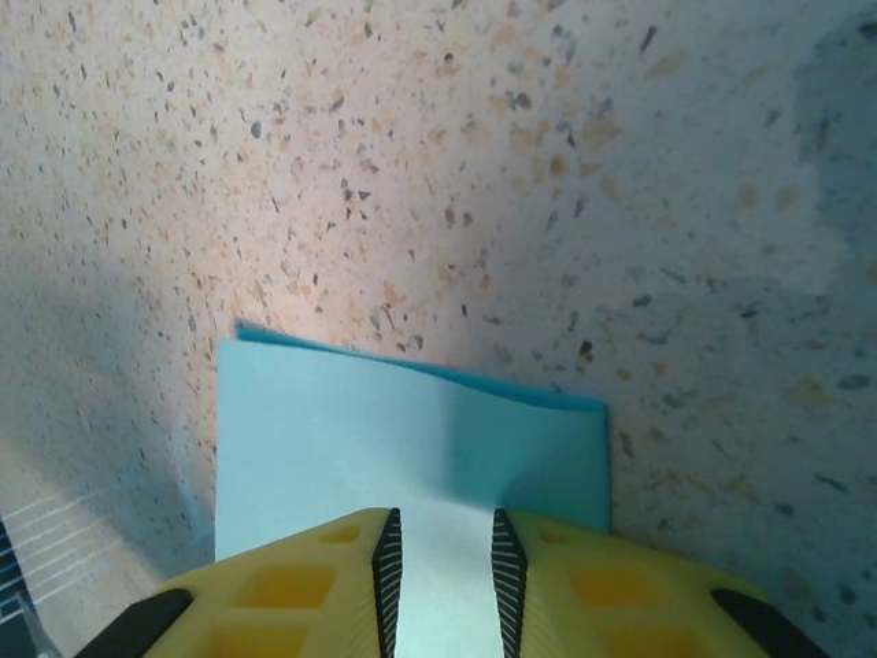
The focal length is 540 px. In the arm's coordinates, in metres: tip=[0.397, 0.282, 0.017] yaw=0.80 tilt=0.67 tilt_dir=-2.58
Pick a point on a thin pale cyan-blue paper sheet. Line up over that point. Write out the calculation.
Thin pale cyan-blue paper sheet: at (333, 432)
Where the gripper would land: (465, 519)
Gap right in the image ≈ -0.034 m
Gap up in the image ≈ 0.006 m
Image right, in the arm's axes = (cos(yaw), sin(yaw)) = (cos(0.80), sin(0.80)) = (0.697, 0.717)
Image up, in the arm's axes = (-sin(yaw), cos(yaw)) = (-0.717, 0.697)
Move = gap right × image right + gap up × image up = -0.034 × (0.697, 0.717) + 0.006 × (-0.717, 0.697) = (-0.028, -0.020) m
Target = tip + move = (0.397, 0.282) + (-0.028, -0.020) = (0.369, 0.262) m
Distance to move = √((-0.028)² + (-0.020)²) = 0.034 m
Already lined up (within 0.02 m)? 0.034 ≥ 0.02, so no
